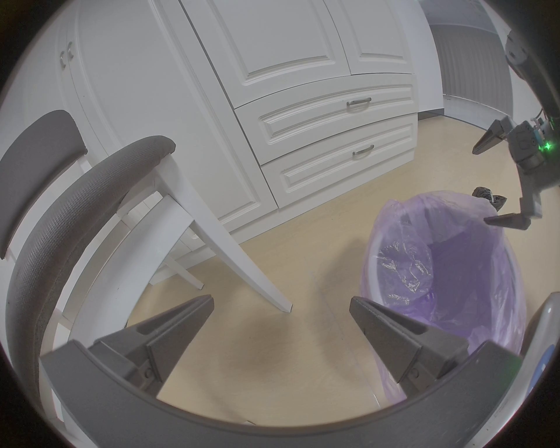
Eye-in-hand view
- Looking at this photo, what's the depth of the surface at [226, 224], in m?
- 0.547 m.
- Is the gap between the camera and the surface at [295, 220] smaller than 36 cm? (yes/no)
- no
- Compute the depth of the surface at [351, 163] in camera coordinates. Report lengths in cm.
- 53.7 cm from the camera.
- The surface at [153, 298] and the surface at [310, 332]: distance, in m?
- They're about 0.745 m apart.
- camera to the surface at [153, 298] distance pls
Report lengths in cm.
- Roughly 56.4 cm from the viewpoint.
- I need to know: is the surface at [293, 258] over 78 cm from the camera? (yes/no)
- no
